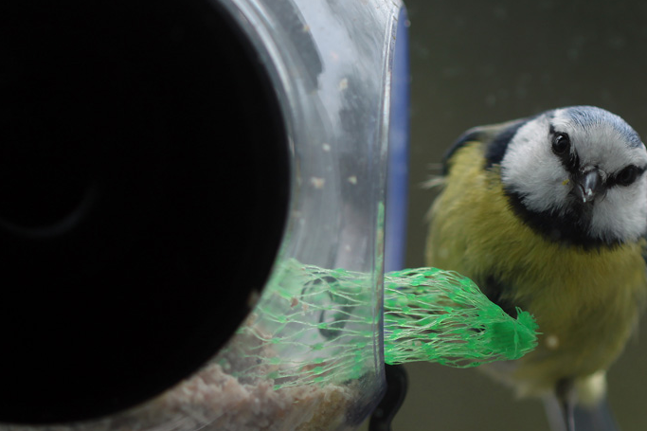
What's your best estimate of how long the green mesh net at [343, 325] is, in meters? 0.048m.
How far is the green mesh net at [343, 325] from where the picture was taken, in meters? 0.174m.
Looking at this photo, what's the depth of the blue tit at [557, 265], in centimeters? 20.0cm.
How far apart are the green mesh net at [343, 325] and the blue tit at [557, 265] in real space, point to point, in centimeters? 4.6cm.
